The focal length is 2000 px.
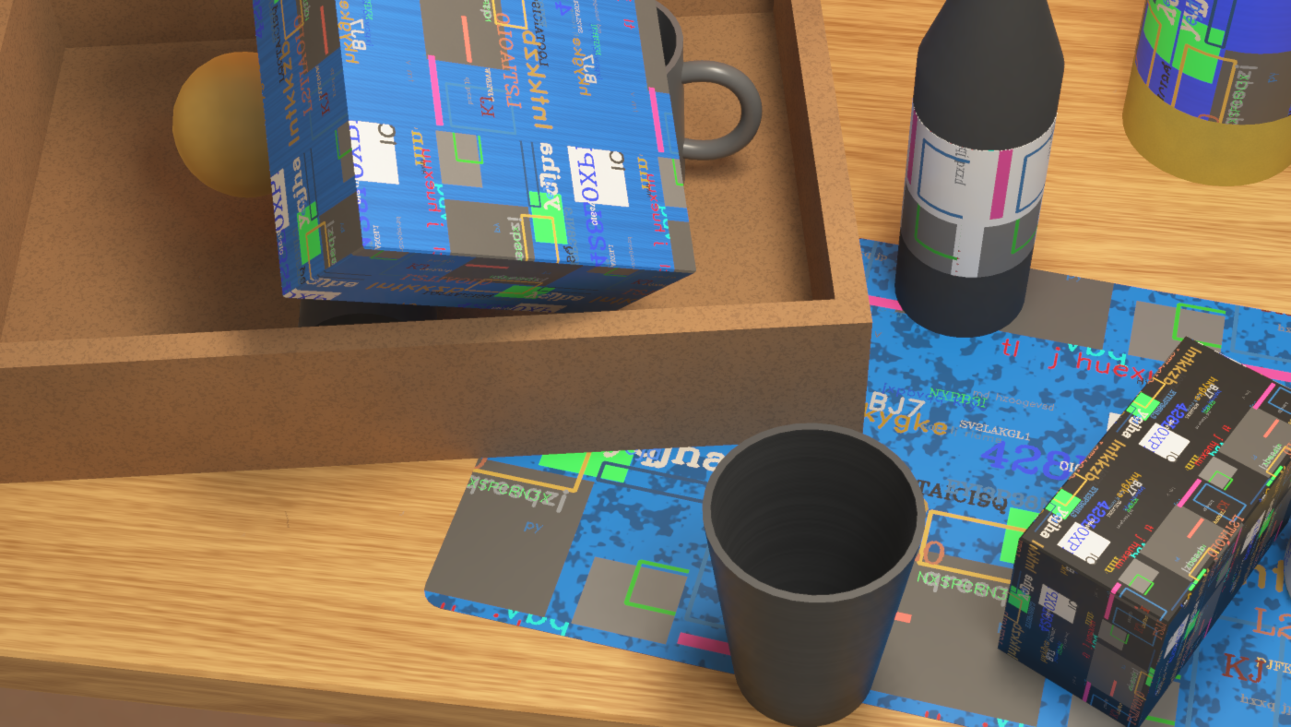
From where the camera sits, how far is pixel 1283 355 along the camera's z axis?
89.1cm

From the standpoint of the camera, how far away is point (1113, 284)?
3.023 ft

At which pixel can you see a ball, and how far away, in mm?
(225, 125), 886 mm

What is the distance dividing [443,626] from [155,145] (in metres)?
0.33

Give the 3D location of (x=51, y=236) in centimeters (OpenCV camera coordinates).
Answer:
(-28.5, -6.1, 95.7)

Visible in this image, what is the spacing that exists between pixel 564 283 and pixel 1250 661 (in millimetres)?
311

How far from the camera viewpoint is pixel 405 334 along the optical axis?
2.665 feet

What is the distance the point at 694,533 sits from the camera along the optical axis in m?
0.83

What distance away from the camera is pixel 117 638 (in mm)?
809

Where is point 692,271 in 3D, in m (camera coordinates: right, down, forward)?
(0.019, -0.038, 0.817)

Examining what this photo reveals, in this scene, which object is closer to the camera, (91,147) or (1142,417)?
(1142,417)

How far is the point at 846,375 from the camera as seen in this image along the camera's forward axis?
83.4cm

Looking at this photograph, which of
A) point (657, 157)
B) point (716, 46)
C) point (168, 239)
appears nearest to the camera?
point (657, 157)

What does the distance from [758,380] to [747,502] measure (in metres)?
0.10

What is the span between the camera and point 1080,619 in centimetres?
74.4

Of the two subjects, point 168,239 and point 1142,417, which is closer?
point 1142,417

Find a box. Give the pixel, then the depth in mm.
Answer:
(1153, 533), 736 mm

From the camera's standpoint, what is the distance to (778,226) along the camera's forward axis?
94.8cm

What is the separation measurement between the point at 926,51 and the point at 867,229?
0.15 m
